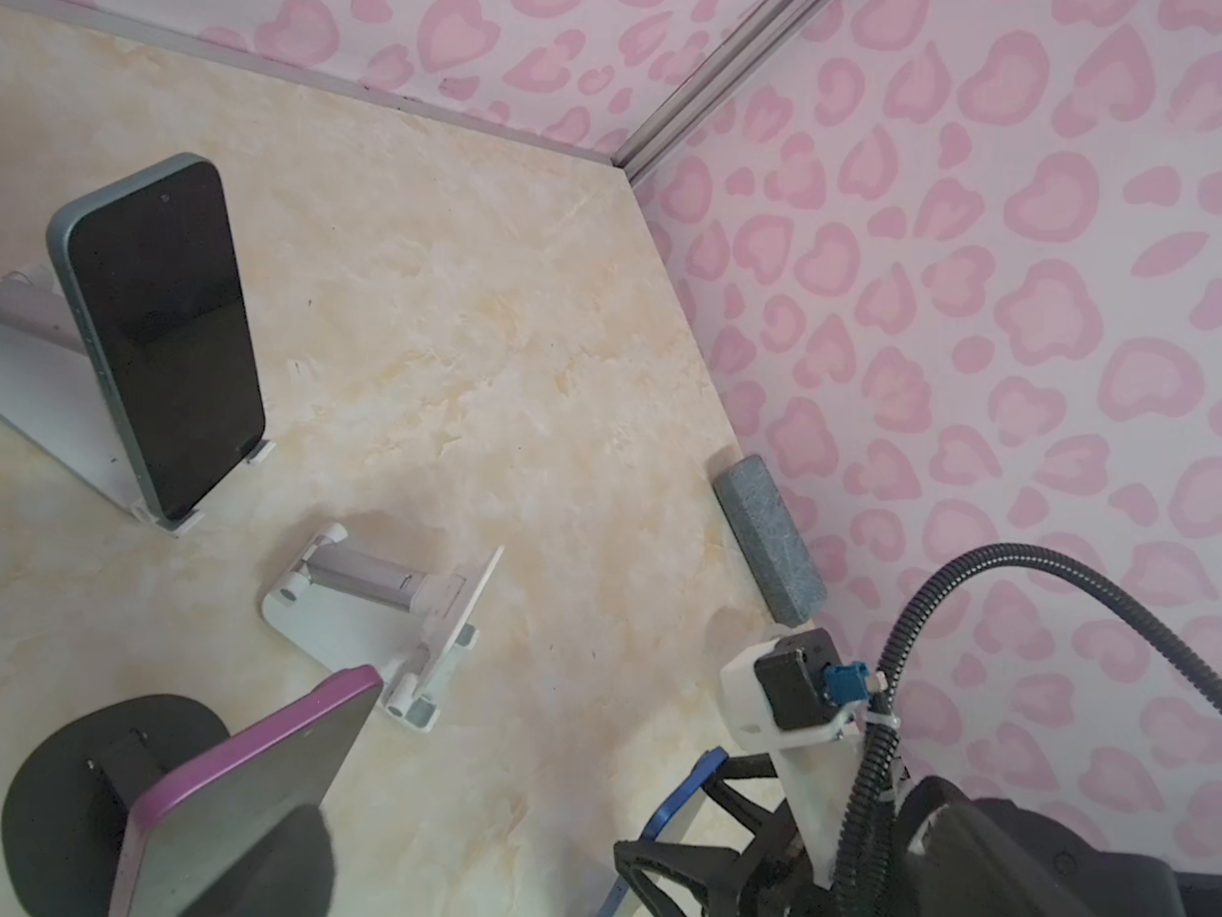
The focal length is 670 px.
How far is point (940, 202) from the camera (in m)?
0.641
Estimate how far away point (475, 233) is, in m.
0.570
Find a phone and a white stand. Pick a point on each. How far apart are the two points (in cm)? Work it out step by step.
Phone: pixel (144, 240), depth ≈ 24.5 cm
White stand: pixel (349, 605), depth ≈ 37.1 cm
Difference across the image ≈ 15.3 cm
Depth difference = 37.1 - 24.5 = 12.6 cm
Total distance = √(difference across the image² + depth difference²) = √(15.3² + 12.6²) = 19.8 cm
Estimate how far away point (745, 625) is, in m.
0.638
